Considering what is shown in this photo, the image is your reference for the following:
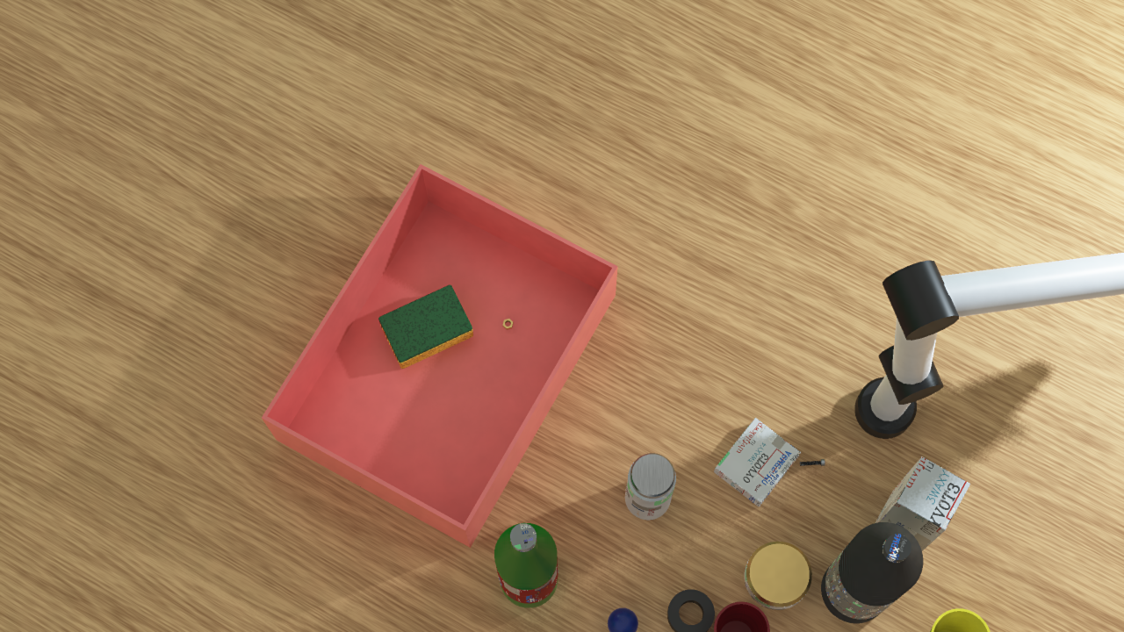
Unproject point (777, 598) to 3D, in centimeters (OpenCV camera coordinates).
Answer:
(27.6, 36.2, 221.8)

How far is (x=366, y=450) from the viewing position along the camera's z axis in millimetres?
2312

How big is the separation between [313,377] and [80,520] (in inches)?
14.08

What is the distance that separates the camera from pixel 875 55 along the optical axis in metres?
2.491

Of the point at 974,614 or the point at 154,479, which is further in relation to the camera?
the point at 154,479

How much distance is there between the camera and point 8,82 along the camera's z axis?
97.76 inches

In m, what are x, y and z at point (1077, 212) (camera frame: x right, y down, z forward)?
(0.720, -0.144, 2.416)

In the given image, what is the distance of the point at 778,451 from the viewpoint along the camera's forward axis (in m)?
2.284

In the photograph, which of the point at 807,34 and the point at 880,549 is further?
the point at 807,34

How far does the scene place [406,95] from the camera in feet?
8.119

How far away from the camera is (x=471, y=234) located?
240.6cm

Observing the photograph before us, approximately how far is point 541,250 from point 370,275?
9.22 inches

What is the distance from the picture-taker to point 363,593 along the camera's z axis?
2.256 m

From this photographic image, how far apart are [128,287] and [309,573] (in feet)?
1.568

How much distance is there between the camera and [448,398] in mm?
2334

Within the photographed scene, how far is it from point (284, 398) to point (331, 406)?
4.22 inches

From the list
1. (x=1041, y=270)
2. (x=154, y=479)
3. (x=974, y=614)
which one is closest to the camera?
(x=1041, y=270)
